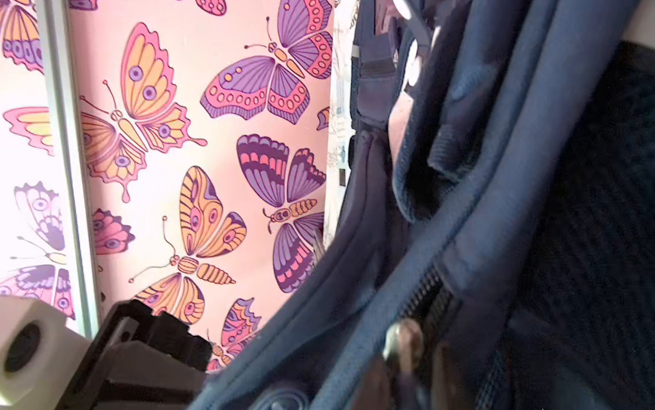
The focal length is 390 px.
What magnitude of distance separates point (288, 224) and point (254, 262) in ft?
0.316

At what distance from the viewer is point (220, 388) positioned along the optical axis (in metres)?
0.147

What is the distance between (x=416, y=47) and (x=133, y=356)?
22.1 centimetres

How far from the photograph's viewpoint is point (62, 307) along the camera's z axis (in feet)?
2.644

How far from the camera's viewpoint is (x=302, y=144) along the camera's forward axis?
2.532 feet

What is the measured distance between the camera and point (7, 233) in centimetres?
74.2

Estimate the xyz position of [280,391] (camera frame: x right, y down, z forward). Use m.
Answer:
(-0.013, 0.053, 0.137)

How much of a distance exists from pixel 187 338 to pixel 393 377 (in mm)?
240

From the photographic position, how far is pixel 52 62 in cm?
62.9

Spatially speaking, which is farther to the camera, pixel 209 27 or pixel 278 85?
pixel 278 85

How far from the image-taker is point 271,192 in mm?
797

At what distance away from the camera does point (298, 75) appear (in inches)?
28.38

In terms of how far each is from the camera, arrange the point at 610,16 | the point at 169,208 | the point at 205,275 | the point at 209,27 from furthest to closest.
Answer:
1. the point at 205,275
2. the point at 169,208
3. the point at 209,27
4. the point at 610,16

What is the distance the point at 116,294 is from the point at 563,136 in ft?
2.812

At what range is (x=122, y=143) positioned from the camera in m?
0.713

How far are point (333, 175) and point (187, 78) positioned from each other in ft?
0.920

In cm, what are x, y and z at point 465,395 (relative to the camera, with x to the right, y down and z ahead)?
(2.8, 3.5, 7.9)

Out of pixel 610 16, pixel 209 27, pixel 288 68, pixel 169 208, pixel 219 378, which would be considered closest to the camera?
pixel 610 16

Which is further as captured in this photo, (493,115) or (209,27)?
(209,27)

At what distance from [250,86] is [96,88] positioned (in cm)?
22.0

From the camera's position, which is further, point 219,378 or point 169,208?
point 169,208

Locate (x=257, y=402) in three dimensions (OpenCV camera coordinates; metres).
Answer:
(-0.020, 0.057, 0.141)

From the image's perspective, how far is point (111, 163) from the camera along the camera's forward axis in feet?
2.372
